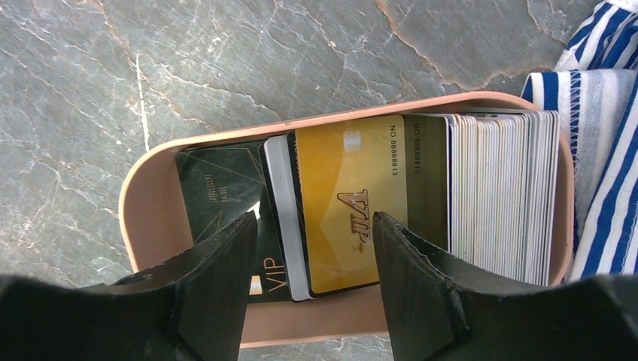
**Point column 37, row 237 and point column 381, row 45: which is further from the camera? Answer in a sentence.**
Point column 37, row 237 is farther.

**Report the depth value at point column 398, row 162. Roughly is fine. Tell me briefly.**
Depth: 149 millimeters.

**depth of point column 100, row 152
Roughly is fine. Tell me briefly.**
Approximately 183 millimeters.

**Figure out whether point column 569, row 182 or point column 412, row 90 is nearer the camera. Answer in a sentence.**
Point column 569, row 182 is closest.

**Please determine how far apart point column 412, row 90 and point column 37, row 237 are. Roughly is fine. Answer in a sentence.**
I'd say 237 millimeters.

